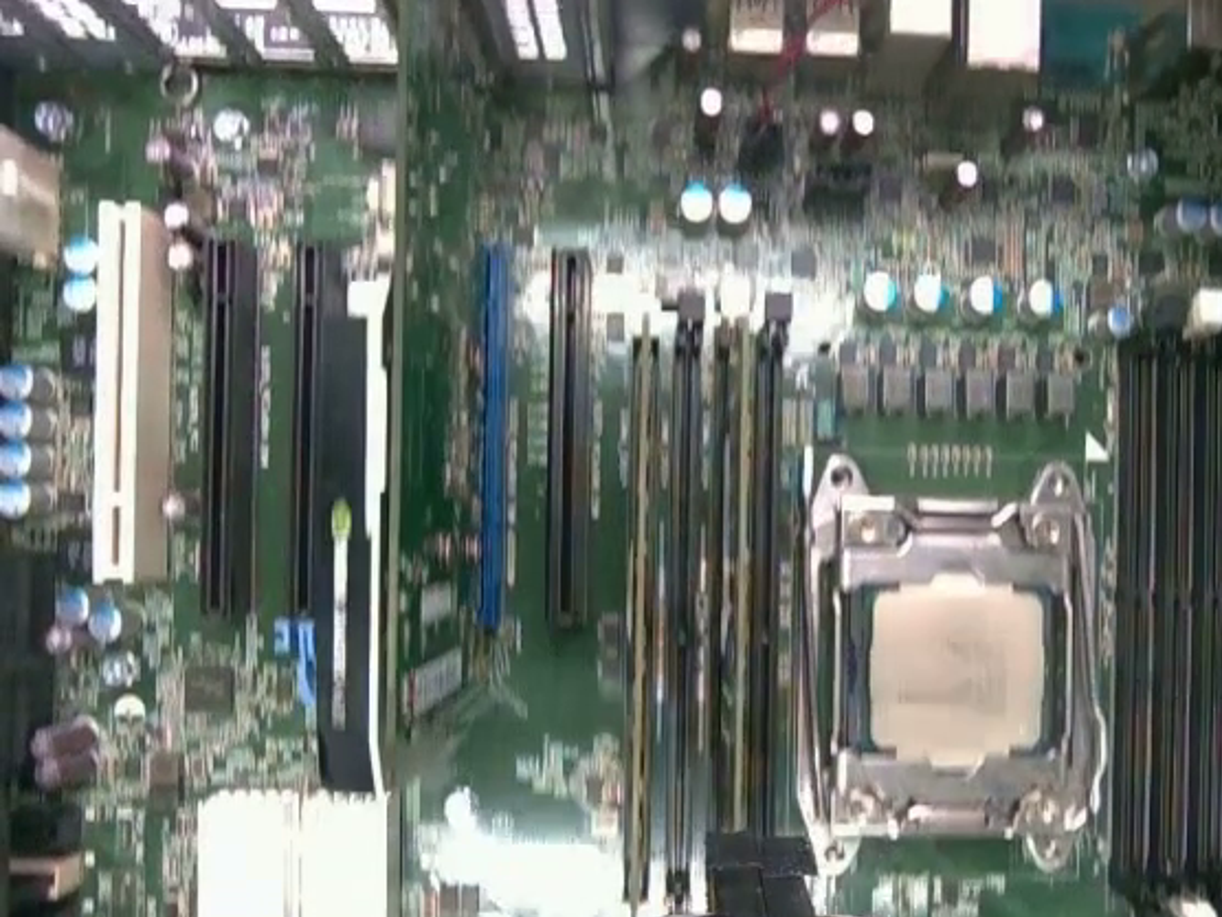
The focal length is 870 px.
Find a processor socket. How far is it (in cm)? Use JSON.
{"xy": [950, 720], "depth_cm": 21.3}
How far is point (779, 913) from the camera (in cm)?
12.9
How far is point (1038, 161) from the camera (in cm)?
22.2
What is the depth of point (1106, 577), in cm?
22.2
